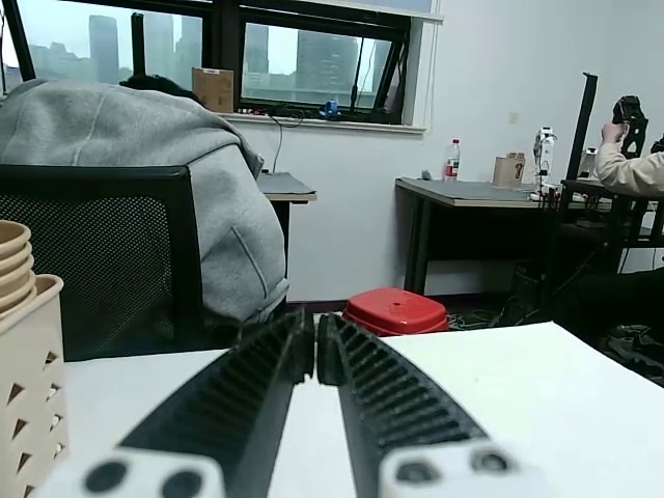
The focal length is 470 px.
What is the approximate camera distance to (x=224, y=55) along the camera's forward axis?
151.5 centimetres

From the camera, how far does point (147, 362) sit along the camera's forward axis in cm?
41.1

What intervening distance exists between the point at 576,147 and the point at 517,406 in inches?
47.07

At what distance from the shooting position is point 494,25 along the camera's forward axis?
1.570m

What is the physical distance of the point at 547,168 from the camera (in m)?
1.420

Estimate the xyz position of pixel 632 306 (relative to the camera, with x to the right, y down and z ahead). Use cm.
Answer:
(73.8, 15.8, 114.2)

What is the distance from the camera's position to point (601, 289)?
117.9 centimetres

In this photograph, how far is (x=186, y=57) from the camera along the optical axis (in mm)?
1519

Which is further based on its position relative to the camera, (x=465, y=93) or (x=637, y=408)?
(x=465, y=93)

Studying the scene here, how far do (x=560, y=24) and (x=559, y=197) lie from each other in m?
0.694

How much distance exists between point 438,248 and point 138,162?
45.08 inches

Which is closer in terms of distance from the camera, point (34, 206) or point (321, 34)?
point (34, 206)

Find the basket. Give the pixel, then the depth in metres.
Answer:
(26, 416), 0.181 metres

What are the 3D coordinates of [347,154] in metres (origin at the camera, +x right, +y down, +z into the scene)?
(0.065, -0.284, 1.532)

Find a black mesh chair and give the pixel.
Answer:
(105, 260)

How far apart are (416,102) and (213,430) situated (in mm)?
1607

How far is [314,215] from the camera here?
60.99 inches

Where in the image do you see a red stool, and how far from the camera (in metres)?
[394,309], 1.080 metres

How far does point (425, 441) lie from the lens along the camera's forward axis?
8.2 cm
